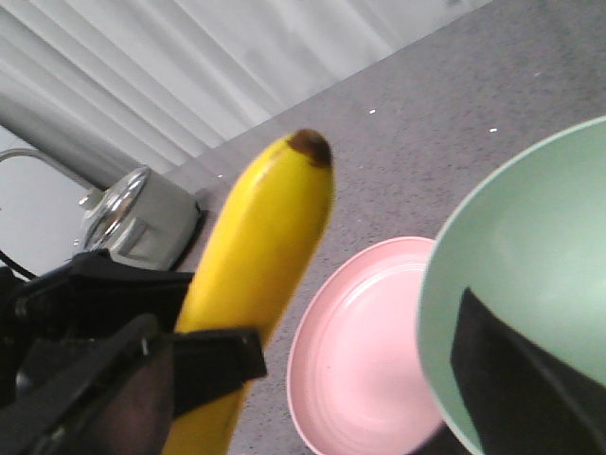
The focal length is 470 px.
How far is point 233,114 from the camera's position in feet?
3.52

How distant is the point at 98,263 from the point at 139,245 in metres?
0.64

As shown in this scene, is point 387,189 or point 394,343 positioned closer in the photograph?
point 394,343

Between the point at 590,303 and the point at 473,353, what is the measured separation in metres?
0.24

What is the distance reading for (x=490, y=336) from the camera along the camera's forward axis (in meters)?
0.09

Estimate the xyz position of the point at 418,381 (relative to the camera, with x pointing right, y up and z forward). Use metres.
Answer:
(0.091, -0.126, 0.358)

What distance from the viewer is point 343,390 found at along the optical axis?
41.0 cm

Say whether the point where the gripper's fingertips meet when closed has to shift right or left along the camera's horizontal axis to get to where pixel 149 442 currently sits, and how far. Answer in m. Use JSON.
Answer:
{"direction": "left", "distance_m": 0.036}

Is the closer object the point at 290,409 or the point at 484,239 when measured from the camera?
the point at 484,239

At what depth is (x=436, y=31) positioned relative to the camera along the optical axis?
708 mm

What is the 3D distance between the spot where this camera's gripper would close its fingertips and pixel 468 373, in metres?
0.04

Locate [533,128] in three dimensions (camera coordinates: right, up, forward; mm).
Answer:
(218, 82, 440)

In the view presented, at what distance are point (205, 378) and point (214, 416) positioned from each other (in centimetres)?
1.9

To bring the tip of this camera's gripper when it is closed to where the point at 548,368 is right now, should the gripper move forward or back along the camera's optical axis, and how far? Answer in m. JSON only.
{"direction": "back", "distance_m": 0.034}

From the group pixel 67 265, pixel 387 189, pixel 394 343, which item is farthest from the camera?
pixel 387 189

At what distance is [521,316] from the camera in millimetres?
297

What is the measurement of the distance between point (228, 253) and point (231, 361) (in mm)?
38

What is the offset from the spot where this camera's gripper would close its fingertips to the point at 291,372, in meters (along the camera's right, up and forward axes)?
(-0.011, -0.113, 0.319)

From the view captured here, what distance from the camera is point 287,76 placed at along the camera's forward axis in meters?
0.90

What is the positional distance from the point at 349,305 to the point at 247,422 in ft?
0.52

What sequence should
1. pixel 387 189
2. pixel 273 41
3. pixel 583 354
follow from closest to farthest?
pixel 583 354 < pixel 387 189 < pixel 273 41

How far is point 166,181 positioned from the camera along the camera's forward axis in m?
0.92

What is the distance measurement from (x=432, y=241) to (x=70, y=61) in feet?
3.42

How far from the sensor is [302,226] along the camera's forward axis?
157mm

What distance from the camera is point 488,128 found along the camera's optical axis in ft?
1.60

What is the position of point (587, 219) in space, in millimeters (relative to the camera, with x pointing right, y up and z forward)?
(179, -2, 293)

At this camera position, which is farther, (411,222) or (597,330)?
(411,222)
